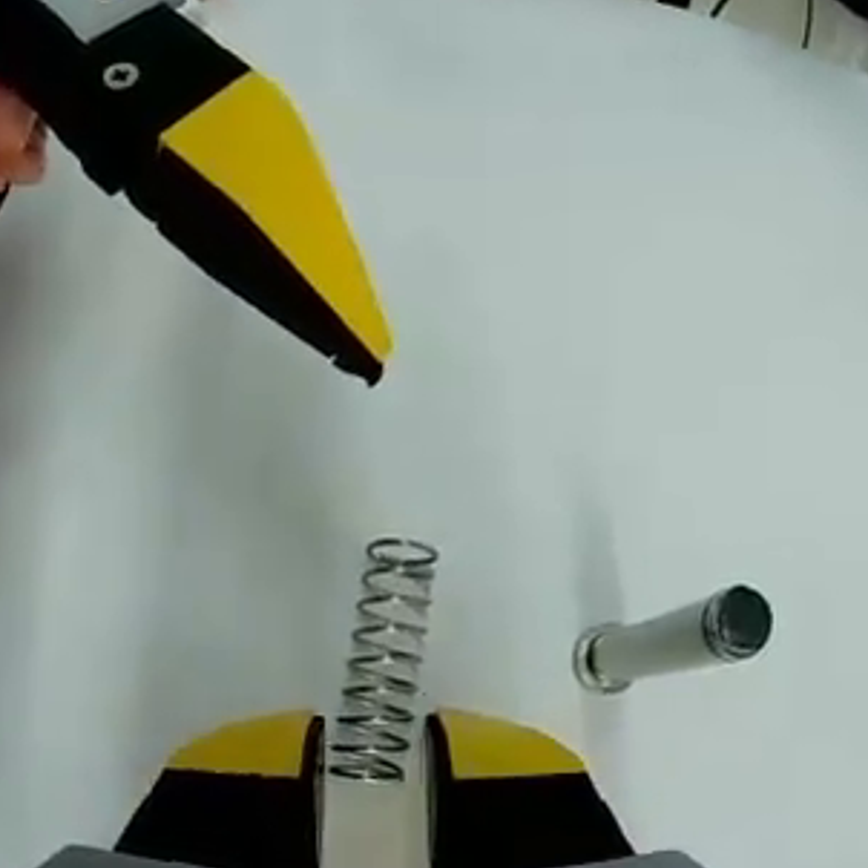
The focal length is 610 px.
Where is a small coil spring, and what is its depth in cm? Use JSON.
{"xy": [372, 742], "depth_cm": 11.4}
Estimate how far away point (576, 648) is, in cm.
12.7
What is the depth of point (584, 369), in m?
0.16
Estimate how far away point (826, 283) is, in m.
0.17
